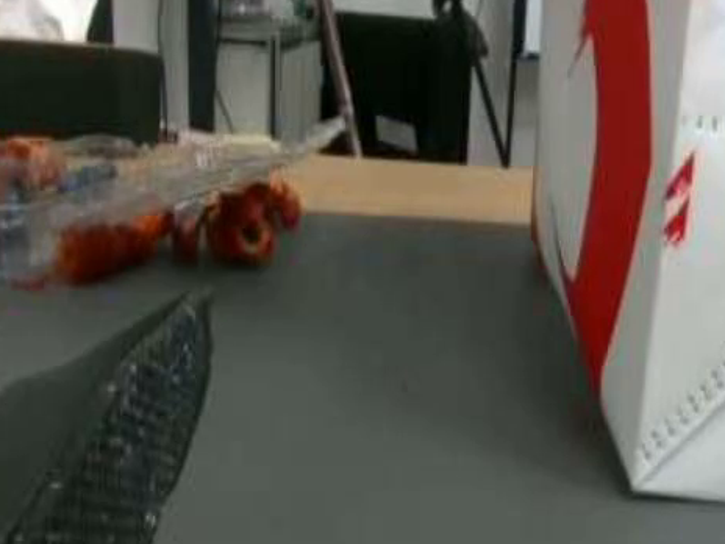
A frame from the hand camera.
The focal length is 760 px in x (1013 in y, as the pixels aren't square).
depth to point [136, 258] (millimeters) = 480
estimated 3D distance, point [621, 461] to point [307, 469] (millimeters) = 119
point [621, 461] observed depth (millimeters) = 283
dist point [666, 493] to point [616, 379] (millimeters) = 36
